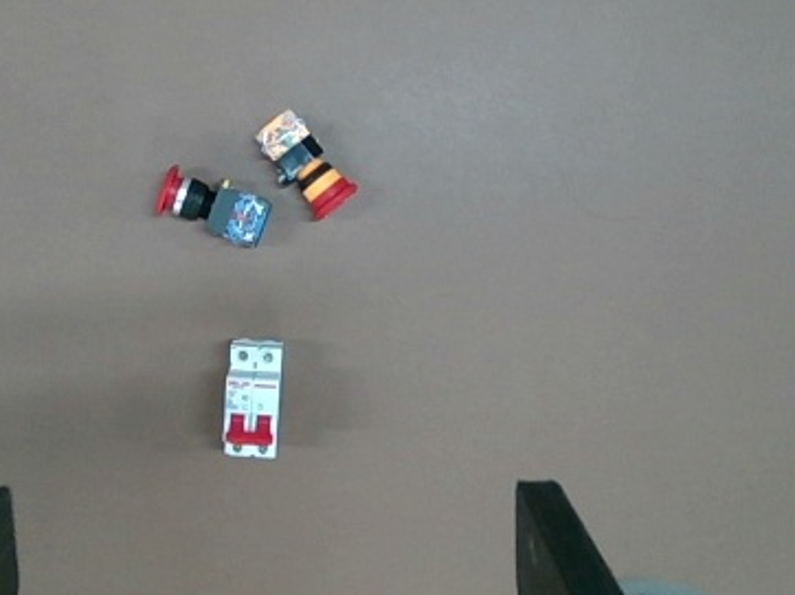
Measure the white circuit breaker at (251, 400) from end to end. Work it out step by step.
Physical size ~ 7.7 cm
Opposite edges: (248, 457), (256, 341)
Size in pixels = sqrt((256 - 248)**2 + (457 - 341)**2) = 116 px
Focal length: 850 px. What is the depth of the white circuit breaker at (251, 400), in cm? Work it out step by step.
Distance = focal length * physical size / size in pixels = 850 * 7.7 / 116 = 56.4 cm
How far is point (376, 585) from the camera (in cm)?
63.2
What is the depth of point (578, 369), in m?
0.632
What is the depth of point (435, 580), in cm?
63.3
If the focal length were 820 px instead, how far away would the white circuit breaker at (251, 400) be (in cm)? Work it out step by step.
Distance = focal length * physical size / size in pixels = 820 * 7.7 / 116 = 54.4 cm
